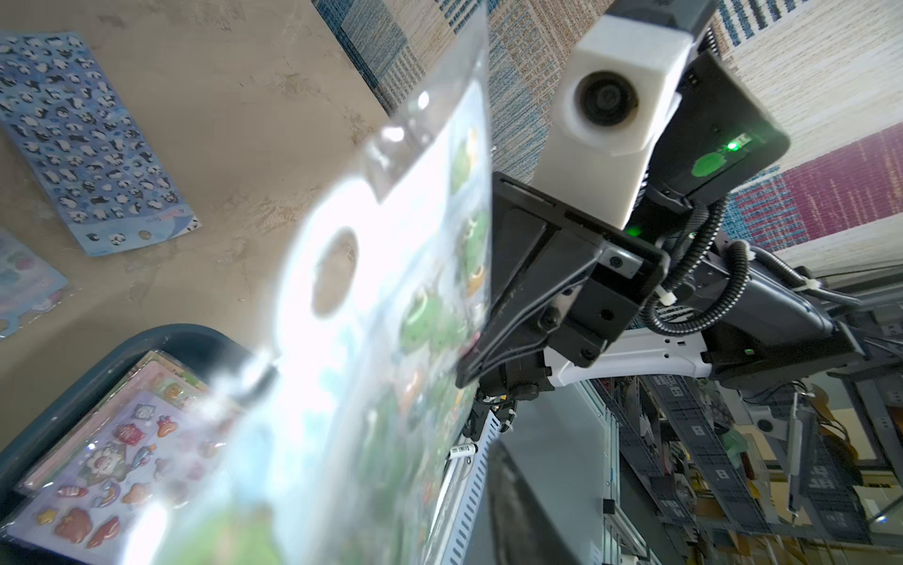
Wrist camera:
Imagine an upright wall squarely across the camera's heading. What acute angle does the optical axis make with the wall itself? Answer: 51 deg
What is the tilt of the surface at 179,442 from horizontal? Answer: 3 deg
